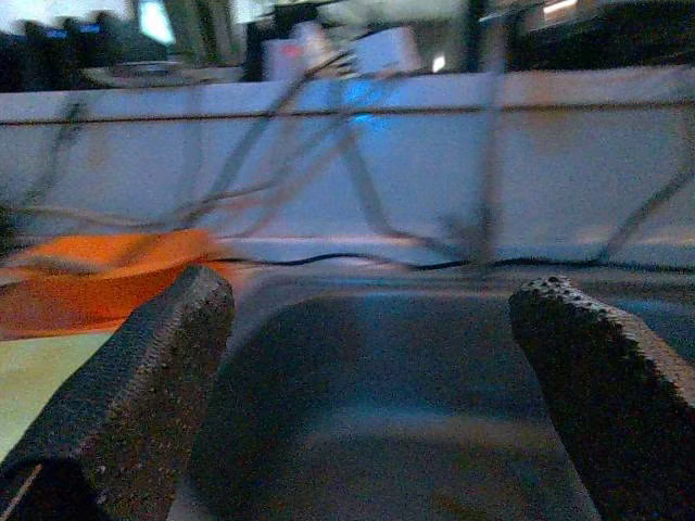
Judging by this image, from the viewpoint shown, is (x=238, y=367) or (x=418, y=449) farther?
(x=418, y=449)

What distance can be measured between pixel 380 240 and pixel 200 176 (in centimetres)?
25.9

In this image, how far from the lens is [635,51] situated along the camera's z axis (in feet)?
1.730

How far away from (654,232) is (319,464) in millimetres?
502

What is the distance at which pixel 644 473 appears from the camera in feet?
0.211

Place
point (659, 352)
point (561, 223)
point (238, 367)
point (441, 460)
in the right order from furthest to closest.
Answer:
point (561, 223), point (441, 460), point (238, 367), point (659, 352)

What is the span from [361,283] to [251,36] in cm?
38.0

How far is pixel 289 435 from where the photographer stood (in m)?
0.471

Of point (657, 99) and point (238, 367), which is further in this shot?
point (657, 99)

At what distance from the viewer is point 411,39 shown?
1.648ft

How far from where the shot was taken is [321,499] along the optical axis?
0.434 meters

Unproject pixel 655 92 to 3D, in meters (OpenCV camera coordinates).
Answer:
(0.348, -0.181, 0.489)

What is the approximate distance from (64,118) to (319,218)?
1.228 feet

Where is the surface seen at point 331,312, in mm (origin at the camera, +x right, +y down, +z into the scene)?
(-17, 67, 505)

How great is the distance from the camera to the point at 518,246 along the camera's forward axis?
0.579 metres

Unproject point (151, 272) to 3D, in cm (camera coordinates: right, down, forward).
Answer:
(-17.0, 1.7, 38.2)

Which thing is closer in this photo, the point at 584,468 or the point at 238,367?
the point at 584,468

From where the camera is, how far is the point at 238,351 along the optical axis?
381 mm

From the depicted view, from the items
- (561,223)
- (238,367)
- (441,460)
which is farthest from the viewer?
(561,223)

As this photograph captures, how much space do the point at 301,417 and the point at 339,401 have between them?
53mm

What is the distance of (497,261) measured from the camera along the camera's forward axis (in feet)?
1.888

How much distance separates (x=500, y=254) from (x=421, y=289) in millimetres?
137

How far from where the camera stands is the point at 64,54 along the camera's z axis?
65.4 centimetres
